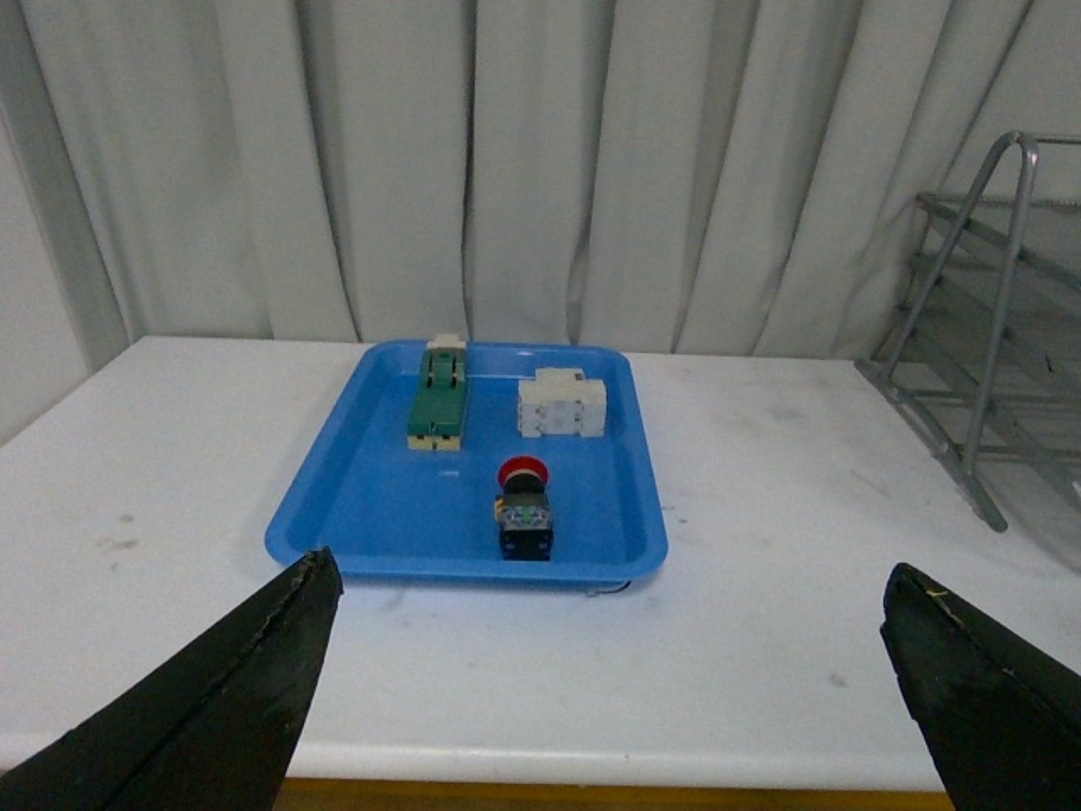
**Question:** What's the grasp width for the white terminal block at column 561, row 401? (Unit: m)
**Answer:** 0.074 m.

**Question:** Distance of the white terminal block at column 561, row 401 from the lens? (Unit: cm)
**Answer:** 57.8 cm.

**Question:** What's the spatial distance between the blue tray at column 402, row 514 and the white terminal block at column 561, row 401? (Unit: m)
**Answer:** 0.166 m.

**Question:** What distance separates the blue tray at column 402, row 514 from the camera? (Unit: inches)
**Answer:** 19.7 in.

